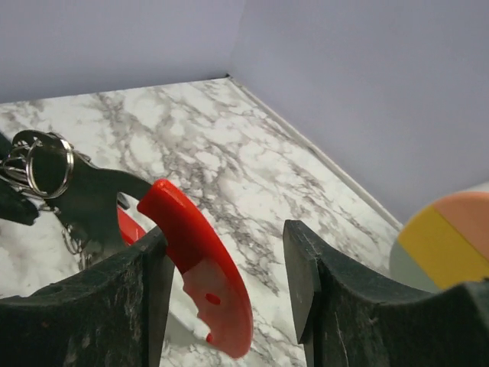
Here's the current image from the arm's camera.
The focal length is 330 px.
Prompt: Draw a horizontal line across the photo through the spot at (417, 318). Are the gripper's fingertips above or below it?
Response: Above.

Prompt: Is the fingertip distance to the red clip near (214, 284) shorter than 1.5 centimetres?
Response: No.

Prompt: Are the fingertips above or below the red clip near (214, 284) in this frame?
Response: Above.

